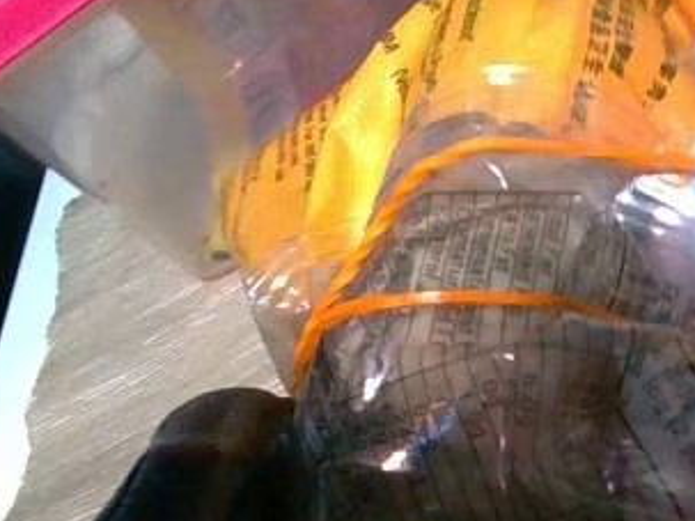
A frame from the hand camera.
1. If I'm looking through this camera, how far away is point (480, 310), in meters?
The depth is 0.076 m.
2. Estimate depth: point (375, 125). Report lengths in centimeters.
12.4 cm or so.
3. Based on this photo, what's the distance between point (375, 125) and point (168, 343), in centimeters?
Around 8.9 cm, point to point.
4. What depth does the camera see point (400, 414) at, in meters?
0.075 m.
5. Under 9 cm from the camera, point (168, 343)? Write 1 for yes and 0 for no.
0
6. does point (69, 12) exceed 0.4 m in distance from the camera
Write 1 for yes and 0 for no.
0
